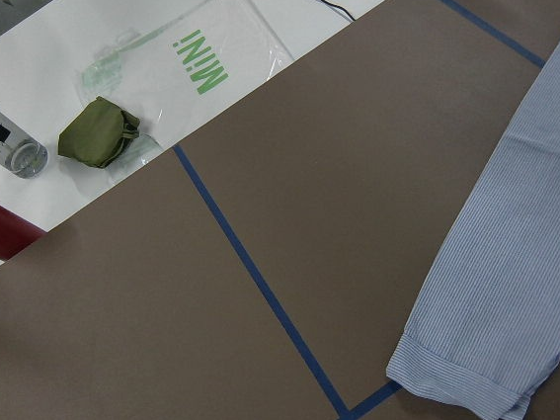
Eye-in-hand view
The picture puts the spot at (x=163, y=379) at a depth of 47.8 cm.
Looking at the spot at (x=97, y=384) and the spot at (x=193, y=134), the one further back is the spot at (x=193, y=134).
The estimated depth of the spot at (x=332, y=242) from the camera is 49.5 cm.
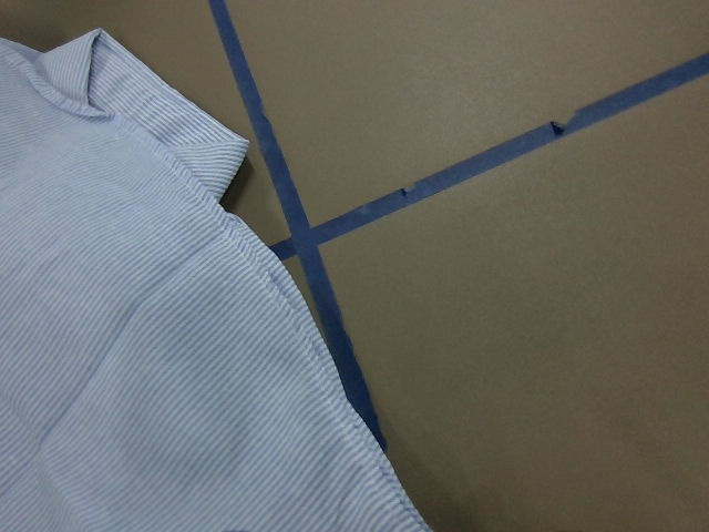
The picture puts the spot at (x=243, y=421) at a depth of 20.0 cm.
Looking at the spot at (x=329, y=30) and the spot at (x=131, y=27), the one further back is the spot at (x=131, y=27).
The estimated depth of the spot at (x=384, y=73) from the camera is 26.6 cm.
